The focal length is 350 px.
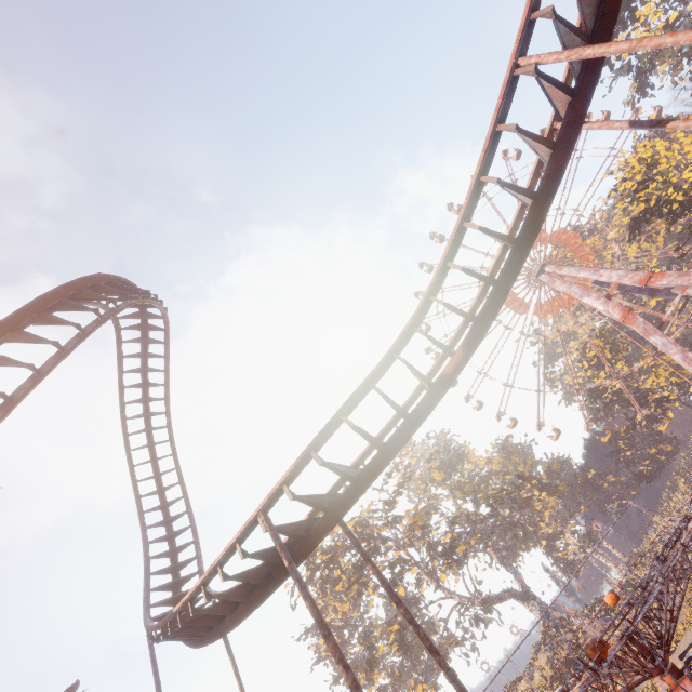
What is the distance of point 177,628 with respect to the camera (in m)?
11.6

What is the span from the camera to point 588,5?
6.44 m

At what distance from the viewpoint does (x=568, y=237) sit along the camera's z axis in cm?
4622

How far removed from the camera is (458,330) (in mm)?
8984

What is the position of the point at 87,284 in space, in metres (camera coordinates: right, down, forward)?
(-8.68, -2.05, 11.60)

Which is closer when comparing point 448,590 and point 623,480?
point 448,590

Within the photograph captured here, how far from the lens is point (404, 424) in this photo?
7.58 m

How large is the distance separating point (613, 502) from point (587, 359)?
28582 mm

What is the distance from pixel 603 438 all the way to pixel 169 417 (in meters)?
46.6

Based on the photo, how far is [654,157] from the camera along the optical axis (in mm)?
27812

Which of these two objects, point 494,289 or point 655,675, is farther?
point 655,675

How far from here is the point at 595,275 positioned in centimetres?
4175

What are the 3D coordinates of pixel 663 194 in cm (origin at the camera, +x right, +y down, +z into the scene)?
(2565, -1228, 2797)

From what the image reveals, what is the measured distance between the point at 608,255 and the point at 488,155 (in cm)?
7900

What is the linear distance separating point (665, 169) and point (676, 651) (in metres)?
34.5

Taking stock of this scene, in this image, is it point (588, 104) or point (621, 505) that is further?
point (621, 505)

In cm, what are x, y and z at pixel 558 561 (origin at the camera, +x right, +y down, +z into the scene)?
(3752, 3809, 6109)

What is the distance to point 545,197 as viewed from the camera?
263 inches

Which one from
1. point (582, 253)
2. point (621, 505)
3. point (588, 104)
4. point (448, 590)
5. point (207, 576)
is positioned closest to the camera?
point (588, 104)

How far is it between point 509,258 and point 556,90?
3.00 metres

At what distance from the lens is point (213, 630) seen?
9.73 m

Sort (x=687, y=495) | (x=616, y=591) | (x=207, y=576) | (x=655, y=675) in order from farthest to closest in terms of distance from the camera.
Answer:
(x=687, y=495) > (x=616, y=591) > (x=655, y=675) > (x=207, y=576)

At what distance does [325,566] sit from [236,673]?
28029 millimetres
